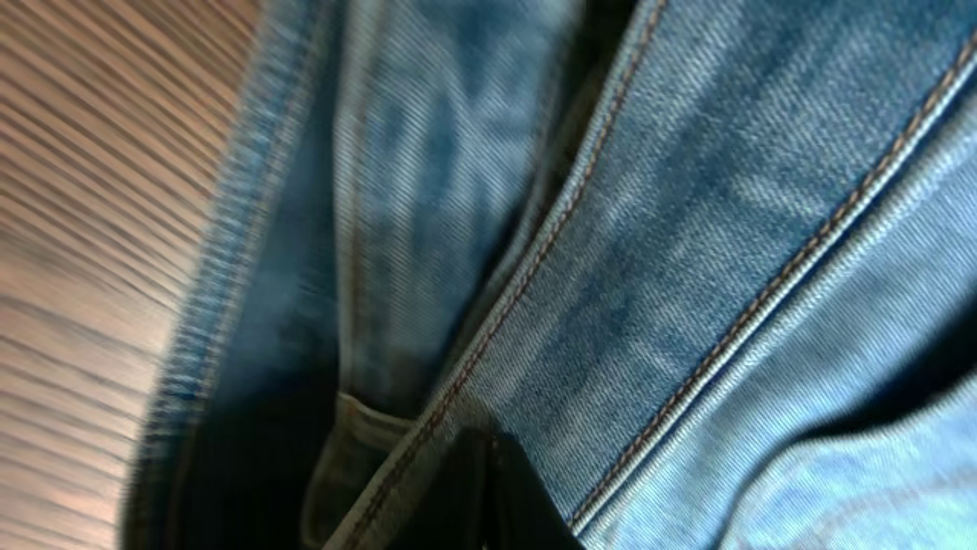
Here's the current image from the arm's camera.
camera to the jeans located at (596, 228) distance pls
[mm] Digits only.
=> 110
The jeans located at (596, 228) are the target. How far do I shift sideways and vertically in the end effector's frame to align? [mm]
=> 24 to the right and 33 up
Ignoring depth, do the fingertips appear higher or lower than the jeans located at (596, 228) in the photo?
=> lower
